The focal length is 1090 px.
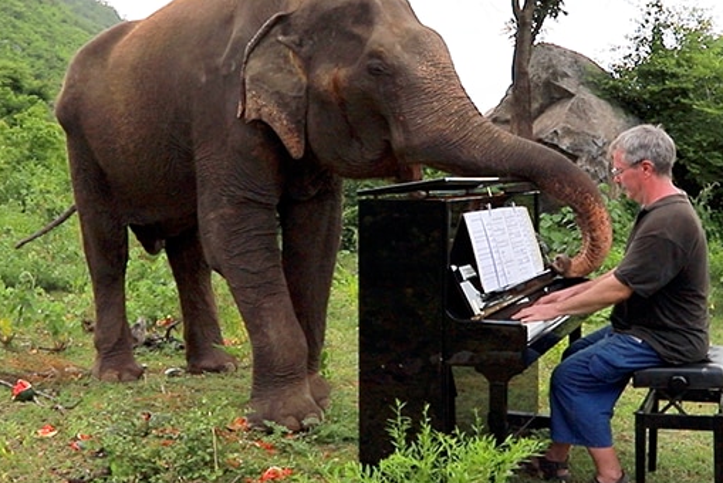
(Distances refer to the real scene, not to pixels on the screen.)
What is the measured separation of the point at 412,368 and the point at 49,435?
98.3 inches

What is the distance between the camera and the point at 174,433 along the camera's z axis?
5949 mm

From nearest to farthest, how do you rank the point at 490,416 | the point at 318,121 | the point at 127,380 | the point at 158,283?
the point at 490,416, the point at 318,121, the point at 127,380, the point at 158,283

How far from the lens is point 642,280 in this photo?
16.5ft

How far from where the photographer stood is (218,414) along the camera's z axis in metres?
6.65

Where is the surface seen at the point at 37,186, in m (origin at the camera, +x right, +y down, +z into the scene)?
(-5.45, -0.93, 18.67)

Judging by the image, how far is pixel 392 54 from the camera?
5685 millimetres

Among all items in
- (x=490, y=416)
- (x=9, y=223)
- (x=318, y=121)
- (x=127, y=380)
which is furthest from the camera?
(x=9, y=223)

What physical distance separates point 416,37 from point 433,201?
3.87 ft

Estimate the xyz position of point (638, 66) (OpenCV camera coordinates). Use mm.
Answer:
(4404, -2787, 17075)

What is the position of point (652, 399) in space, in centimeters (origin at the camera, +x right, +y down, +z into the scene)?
(141, 77, 529)

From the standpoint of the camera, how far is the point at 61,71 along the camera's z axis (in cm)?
3725

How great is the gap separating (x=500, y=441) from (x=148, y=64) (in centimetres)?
343

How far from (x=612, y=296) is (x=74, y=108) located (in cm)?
428

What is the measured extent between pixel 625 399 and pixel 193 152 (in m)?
3.45

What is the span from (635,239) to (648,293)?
27cm

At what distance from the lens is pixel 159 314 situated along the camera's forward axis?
10126mm

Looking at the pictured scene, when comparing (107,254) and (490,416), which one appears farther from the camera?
(107,254)

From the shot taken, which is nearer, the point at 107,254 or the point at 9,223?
the point at 107,254

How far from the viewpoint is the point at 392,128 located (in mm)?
5760

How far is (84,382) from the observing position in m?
7.93

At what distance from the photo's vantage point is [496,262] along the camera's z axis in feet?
17.5
